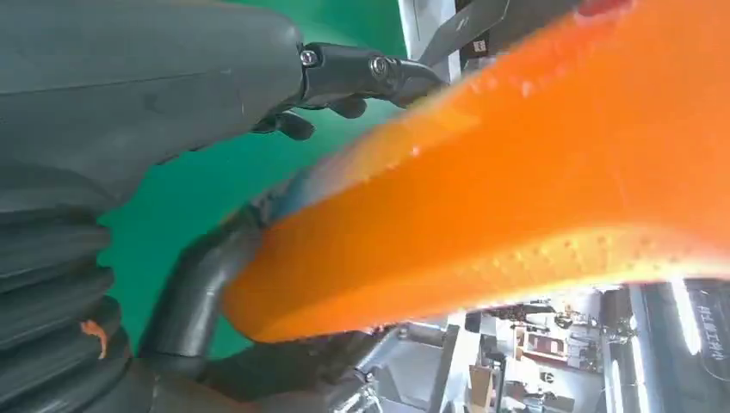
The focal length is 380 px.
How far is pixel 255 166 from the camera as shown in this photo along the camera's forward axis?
0.407m

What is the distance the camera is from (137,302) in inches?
11.45

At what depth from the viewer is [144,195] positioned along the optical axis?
294mm

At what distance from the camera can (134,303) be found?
289 millimetres

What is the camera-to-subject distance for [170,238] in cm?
31.6

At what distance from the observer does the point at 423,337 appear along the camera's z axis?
148.7 centimetres

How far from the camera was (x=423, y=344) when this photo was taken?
1.482 m

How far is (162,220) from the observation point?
1.012ft

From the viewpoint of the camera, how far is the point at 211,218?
35.5cm
